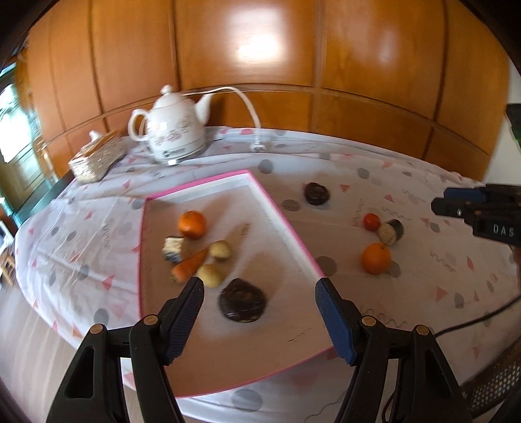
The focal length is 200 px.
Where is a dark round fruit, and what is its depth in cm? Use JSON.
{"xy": [242, 300], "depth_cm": 17.8}
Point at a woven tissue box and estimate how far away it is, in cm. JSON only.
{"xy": [97, 159], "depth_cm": 41.7}
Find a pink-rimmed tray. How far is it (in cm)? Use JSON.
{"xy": [286, 224], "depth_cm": 24.6}
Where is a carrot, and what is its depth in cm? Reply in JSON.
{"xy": [190, 268], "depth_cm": 21.7}
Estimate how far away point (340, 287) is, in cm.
21.7
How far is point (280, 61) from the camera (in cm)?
37.7
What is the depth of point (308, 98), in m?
0.439
